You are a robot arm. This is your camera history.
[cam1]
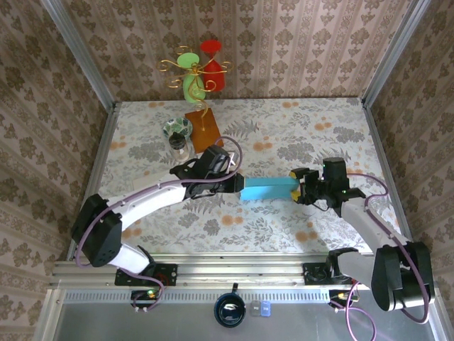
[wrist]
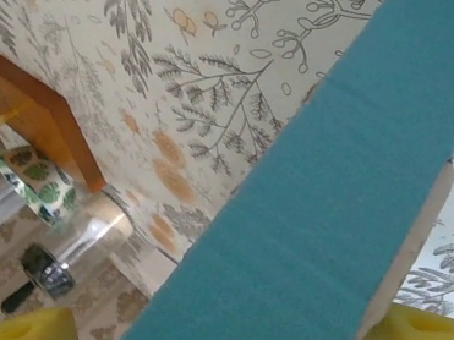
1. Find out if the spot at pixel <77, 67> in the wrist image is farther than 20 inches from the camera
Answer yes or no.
No
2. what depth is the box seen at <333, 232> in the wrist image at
Approximately 3.1 inches
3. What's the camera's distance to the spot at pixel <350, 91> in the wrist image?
Approximately 3.5 inches
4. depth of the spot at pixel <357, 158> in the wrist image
Approximately 3.3 inches
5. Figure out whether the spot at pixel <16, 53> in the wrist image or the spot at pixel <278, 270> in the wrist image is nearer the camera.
The spot at pixel <278, 270> in the wrist image
